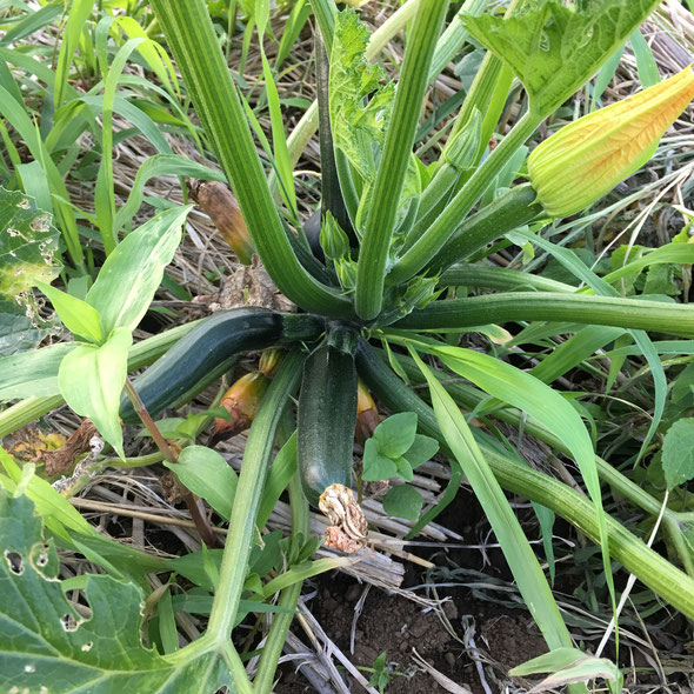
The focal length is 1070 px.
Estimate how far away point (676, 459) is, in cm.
74.8
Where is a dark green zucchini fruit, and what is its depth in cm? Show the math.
Location: (214, 351)
Edge pixels: (120, 405), (311, 315)
Size in the image = sqrt((311 - 120)**2 + (405 - 315)**2) = 211 px
True size ~ 14.8 cm
Distance = focal length * true size / size in the image = 1070 * 14.8 / 211 = 75.1 cm
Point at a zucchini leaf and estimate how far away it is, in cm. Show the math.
Location: (364, 112)
Edge pixels: (340, 13), (396, 225)
Size in the image = sqrt((396 - 340)**2 + (225 - 13)**2) = 219 px
True size ~ 14.2 cm
Distance = focal length * true size / size in the image = 1070 * 14.2 / 219 = 69.4 cm
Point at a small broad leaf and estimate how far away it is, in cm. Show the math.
Location: (135, 271)
Edge pixels: (101, 326), (177, 207)
Size in the image = sqrt((177 - 101)**2 + (326 - 207)**2) = 141 px
True size ~ 8.4 cm
Distance = focal length * true size / size in the image = 1070 * 8.4 / 141 = 63.7 cm
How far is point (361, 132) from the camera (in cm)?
71.6
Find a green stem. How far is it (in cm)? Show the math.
Location: (249, 499)
Edge pixels: (214, 640), (294, 348)
Size in the image = sqrt((294 - 214)**2 + (640 - 348)**2) = 303 px
True size ~ 19.8 cm
Distance = focal length * true size / size in the image = 1070 * 19.8 / 303 = 69.9 cm
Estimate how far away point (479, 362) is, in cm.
74.8
